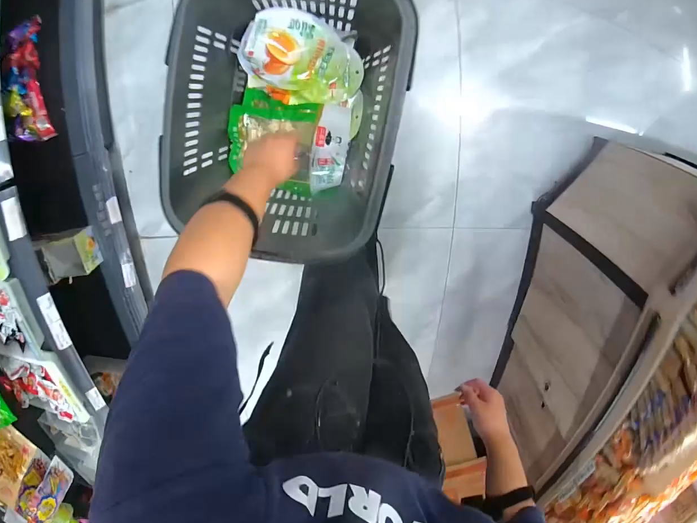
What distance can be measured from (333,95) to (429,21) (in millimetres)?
433

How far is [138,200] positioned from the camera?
1.01 meters

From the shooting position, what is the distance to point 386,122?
507 millimetres

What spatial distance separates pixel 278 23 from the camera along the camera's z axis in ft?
1.84

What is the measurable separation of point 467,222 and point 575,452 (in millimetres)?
796

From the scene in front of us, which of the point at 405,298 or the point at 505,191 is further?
the point at 405,298

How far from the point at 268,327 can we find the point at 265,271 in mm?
259

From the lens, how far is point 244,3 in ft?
1.65

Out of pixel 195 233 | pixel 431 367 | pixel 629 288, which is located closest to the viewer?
pixel 195 233

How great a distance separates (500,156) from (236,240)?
94.5 cm

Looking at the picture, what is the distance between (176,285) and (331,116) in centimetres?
58.6

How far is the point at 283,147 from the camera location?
46.2 centimetres

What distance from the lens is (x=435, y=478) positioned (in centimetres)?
46.9

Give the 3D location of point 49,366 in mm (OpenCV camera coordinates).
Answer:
(-791, 278, 634)

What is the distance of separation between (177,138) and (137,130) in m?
0.58

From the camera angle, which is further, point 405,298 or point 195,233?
point 405,298

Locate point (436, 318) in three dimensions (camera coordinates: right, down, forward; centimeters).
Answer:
(34.0, 21.3, 128.0)

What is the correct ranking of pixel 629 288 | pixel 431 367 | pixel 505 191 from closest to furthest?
1. pixel 629 288
2. pixel 505 191
3. pixel 431 367

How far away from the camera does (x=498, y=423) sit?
1.365 feet

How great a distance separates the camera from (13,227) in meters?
0.50

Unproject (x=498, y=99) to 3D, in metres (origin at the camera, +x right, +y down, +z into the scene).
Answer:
(0.470, -0.494, 0.905)

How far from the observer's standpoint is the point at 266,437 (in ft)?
1.33
